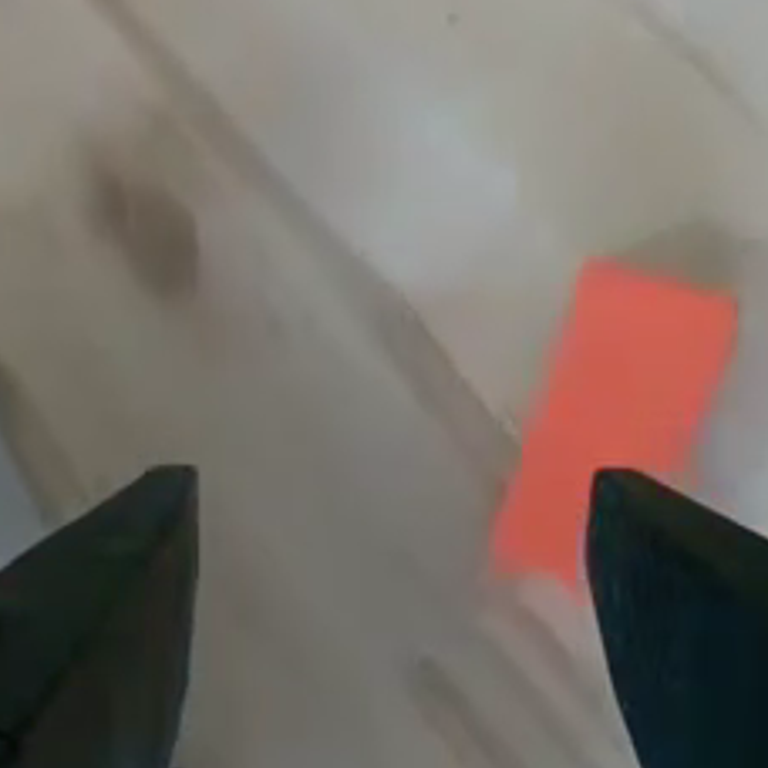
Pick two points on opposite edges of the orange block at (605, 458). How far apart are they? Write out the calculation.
Actual span: about 5.9 cm
Edges: (564, 580), (667, 280)
Span in pixels = sqrt((667 - 564)^2 + (580 - 280)^2) = 317 px
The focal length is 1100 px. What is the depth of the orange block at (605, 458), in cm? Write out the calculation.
Distance from the camera = focal length * actual span / span in pixels = 1100 * 5.9 / 317 = 20.5 cm
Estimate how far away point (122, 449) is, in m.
0.245
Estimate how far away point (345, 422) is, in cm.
23.4
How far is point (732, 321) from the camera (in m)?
0.202
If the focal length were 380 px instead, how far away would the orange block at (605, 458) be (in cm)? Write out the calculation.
Distance from the camera = focal length * actual span / span in pixels = 380 * 5.9 / 317 = 7.1 cm
